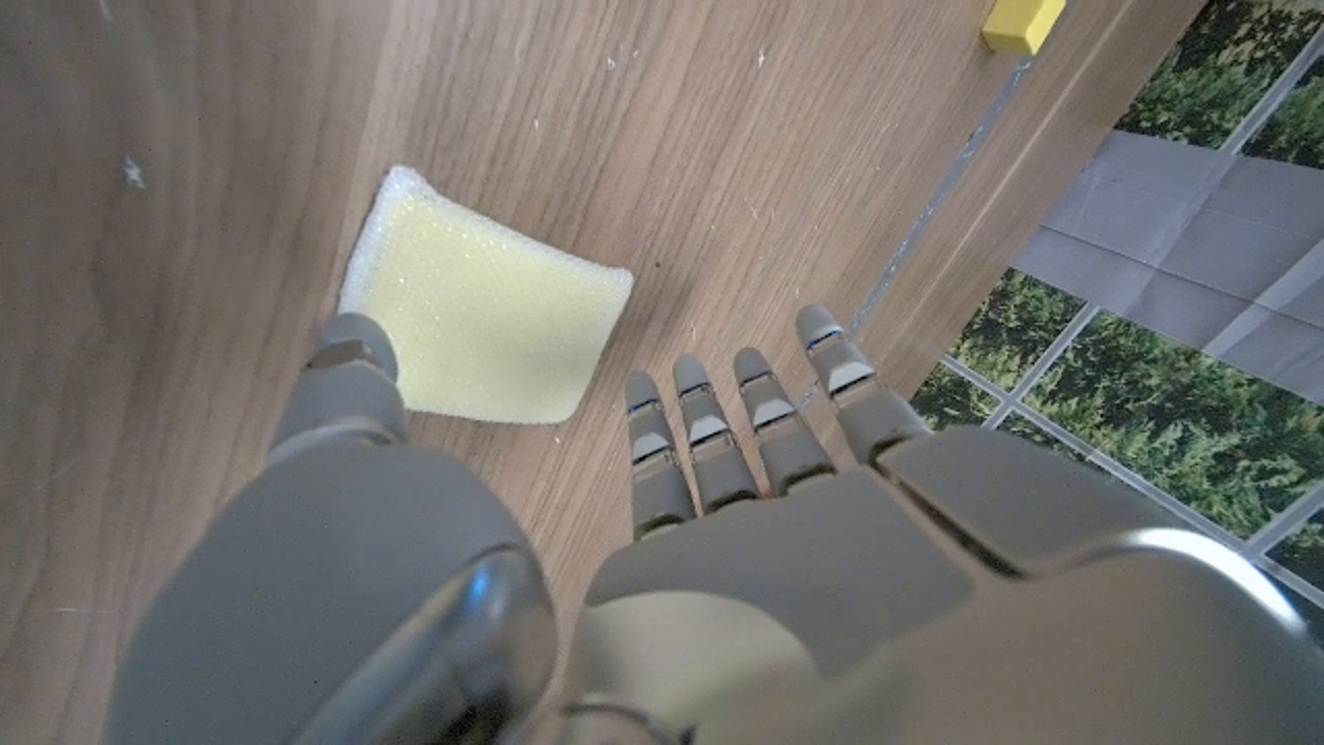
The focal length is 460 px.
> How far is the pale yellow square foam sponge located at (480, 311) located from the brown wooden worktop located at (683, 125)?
11.1 cm
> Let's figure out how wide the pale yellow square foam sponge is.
10.8 cm
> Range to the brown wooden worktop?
19.4 cm
